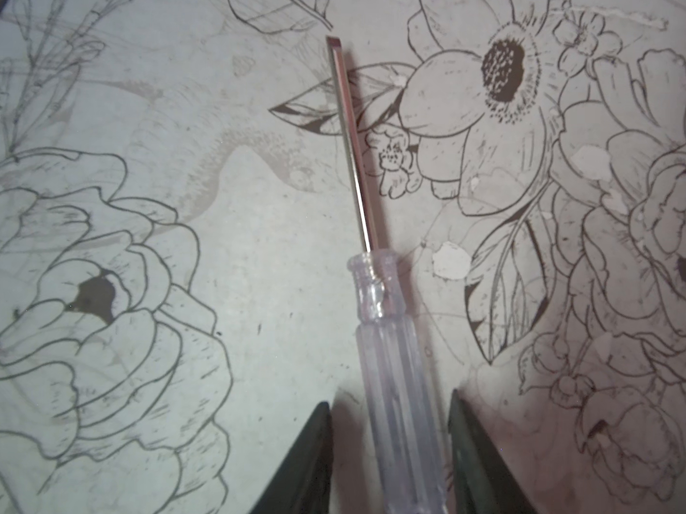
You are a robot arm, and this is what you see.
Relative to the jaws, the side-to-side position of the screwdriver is 5 mm right.
